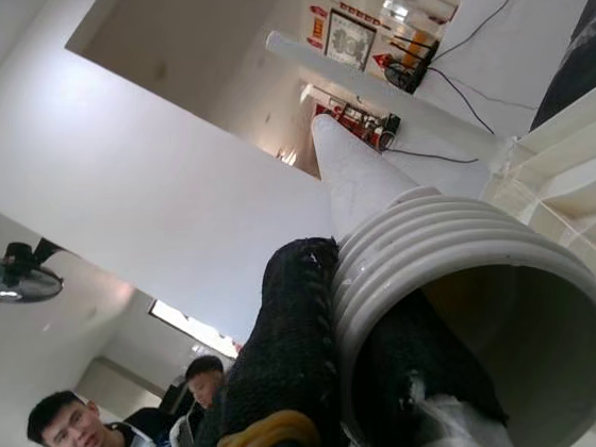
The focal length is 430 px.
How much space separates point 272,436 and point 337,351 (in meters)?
0.02

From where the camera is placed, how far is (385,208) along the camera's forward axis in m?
0.08

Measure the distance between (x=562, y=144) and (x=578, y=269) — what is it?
0.42m

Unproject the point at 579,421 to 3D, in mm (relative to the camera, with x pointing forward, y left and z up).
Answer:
(78, -51, -36)

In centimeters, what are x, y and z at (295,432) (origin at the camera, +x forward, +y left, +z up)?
(6.4, 0.1, -3.1)

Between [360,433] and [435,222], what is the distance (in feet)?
0.12

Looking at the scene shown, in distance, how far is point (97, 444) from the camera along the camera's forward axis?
1.17 meters

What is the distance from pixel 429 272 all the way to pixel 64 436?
4.422ft

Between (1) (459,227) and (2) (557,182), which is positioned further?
(2) (557,182)

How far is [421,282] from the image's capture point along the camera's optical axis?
0.212 feet

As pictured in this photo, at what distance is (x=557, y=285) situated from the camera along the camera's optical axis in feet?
0.26

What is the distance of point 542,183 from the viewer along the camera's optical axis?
45.5 cm

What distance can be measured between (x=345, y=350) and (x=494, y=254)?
0.03 meters

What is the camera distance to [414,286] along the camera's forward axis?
6.5 centimetres

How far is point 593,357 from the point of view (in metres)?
0.07

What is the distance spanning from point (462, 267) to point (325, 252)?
0.03 meters

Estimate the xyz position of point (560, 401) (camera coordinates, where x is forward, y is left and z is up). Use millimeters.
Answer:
(81, -50, -34)

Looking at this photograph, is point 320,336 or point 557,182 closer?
point 320,336

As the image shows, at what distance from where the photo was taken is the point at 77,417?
3.737 feet

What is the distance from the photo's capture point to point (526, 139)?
49.4 cm
